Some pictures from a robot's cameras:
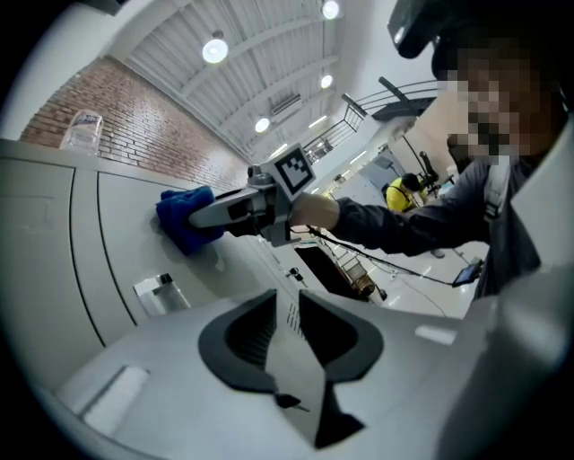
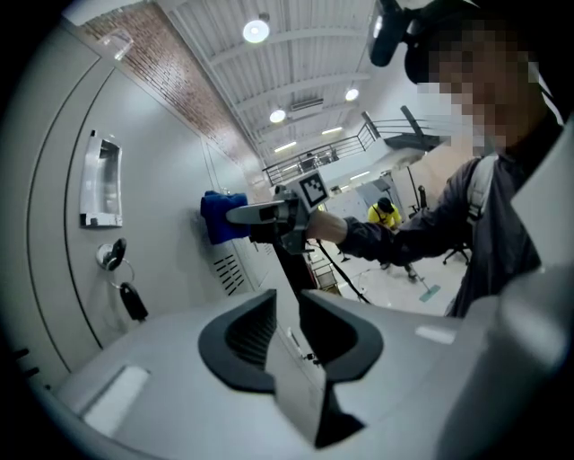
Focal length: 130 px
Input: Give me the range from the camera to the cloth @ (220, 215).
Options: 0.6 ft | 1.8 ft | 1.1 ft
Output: 0.6 ft
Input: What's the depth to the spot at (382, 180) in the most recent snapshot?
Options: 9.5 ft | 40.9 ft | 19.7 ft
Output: 9.5 ft
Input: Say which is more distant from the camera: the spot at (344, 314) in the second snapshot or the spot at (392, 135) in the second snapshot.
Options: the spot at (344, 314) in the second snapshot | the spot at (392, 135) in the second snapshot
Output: the spot at (392, 135) in the second snapshot
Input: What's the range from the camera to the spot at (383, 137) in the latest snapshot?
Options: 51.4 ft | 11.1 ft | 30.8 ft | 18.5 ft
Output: 11.1 ft
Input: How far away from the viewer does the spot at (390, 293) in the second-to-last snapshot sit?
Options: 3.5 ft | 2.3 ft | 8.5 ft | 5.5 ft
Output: 5.5 ft
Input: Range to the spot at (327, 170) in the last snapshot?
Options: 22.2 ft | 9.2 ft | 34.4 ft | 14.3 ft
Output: 14.3 ft
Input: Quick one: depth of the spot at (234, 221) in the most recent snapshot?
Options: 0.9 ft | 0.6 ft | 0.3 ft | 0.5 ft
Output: 0.6 ft
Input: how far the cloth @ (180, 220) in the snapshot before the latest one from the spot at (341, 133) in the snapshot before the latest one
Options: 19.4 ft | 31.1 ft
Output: 19.4 ft
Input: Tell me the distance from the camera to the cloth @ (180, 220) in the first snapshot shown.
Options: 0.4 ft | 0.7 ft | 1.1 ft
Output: 0.4 ft
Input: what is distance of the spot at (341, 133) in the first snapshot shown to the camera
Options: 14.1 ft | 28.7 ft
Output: 14.1 ft
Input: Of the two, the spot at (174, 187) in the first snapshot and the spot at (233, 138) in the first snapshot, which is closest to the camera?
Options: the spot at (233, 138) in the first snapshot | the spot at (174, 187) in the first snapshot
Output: the spot at (174, 187) in the first snapshot
